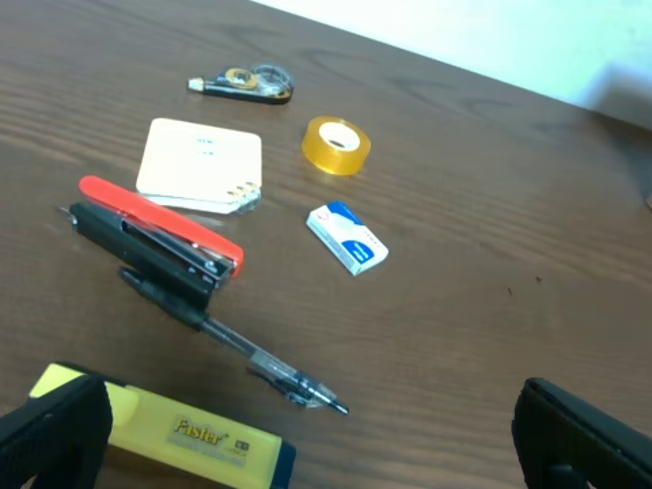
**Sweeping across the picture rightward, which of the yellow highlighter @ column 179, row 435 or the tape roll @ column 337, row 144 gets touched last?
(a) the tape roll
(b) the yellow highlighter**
(a) the tape roll

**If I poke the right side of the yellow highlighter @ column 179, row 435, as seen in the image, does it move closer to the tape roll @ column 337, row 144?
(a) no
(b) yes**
(a) no

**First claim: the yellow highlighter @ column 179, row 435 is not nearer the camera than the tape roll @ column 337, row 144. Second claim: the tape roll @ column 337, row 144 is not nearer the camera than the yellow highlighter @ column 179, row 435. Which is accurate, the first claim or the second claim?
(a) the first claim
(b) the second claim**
(b) the second claim

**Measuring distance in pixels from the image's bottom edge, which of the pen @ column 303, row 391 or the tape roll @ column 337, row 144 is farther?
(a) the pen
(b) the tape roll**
(b) the tape roll

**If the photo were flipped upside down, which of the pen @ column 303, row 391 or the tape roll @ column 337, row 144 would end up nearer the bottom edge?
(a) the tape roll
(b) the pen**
(a) the tape roll

